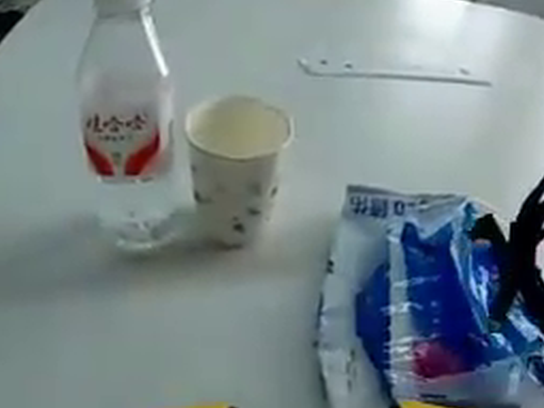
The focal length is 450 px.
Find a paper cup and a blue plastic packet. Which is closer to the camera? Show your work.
Paper cup: at (237, 133), depth: about 29.8 cm
Blue plastic packet: at (436, 347), depth: about 23.4 cm
Compare the depths: 23.4 < 29.8
Answer: blue plastic packet
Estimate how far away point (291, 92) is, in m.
0.49
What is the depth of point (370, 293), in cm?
26.9
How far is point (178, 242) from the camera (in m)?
0.29
